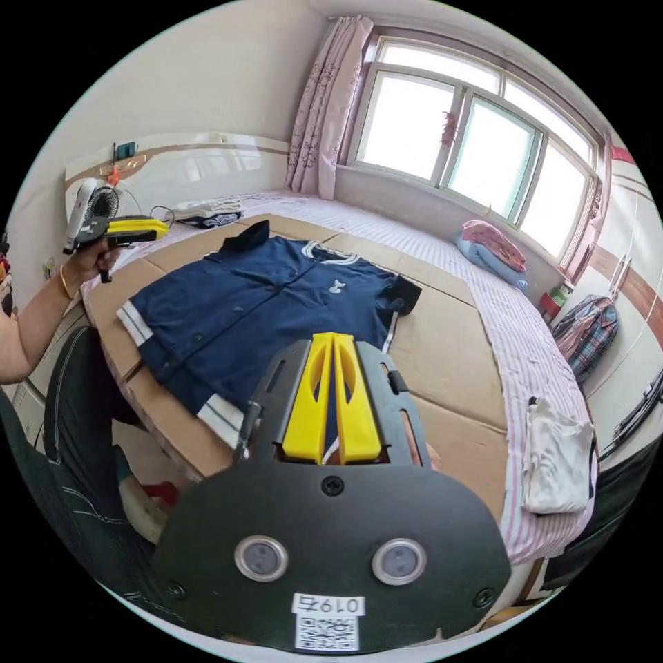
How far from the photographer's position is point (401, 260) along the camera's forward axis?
2.794 feet

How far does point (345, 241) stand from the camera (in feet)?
2.913

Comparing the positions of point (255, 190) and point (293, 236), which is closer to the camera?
point (293, 236)

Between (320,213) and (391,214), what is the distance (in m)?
1.086

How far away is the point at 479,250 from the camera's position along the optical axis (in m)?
1.346

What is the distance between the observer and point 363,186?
1.870 m

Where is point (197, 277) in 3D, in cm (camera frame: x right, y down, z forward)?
(-37.9, -17.1, 46.2)

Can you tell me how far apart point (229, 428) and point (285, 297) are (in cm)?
32.1

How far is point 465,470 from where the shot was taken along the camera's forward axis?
0.254m

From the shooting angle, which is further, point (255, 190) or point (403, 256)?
point (255, 190)

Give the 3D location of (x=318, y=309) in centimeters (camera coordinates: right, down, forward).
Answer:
(-2.9, -6.8, 46.2)

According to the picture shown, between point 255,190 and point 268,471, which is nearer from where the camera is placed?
point 268,471

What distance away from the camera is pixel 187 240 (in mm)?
684

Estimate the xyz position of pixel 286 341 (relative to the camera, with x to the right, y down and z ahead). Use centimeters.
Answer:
(-8.5, 0.6, 37.1)

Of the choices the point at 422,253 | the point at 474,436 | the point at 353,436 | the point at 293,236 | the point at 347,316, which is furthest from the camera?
the point at 422,253

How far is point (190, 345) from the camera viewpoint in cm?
31.6

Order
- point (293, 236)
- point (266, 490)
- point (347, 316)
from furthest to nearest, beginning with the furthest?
1. point (293, 236)
2. point (347, 316)
3. point (266, 490)

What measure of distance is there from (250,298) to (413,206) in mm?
2253

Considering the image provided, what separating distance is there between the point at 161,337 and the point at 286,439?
16.49 inches

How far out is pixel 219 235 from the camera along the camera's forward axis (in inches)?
30.03

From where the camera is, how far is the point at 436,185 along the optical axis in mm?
1712

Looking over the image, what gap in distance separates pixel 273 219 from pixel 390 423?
1.278 metres

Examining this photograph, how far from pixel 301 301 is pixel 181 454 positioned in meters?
0.404
